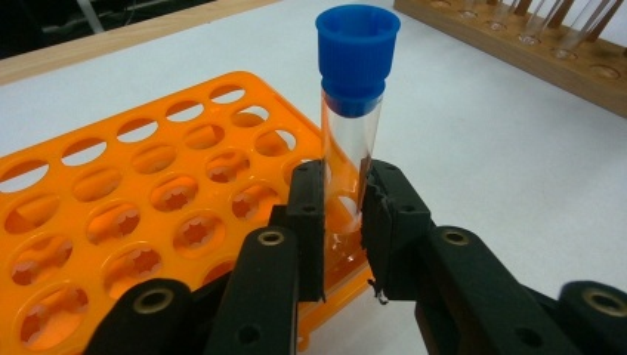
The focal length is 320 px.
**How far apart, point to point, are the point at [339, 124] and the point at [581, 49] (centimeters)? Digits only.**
29.3

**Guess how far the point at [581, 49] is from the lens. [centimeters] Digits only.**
25.3

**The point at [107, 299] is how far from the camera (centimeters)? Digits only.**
9.5

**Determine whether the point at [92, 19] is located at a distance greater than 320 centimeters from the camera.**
no

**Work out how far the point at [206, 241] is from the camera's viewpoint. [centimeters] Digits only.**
11.2

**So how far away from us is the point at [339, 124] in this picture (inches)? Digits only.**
2.6

